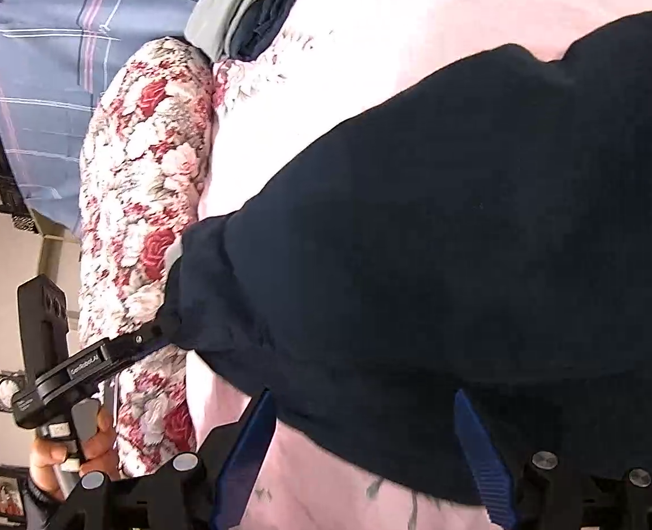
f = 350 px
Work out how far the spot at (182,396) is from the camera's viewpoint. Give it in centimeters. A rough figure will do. Approx. 45 cm.
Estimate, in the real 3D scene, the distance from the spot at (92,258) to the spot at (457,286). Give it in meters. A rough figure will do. Approx. 0.81 m.
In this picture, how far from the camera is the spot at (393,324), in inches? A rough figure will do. Approx. 6 in.
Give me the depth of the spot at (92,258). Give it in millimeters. Approx. 679 mm.
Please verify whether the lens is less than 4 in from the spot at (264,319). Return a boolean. False
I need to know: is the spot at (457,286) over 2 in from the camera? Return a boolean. True
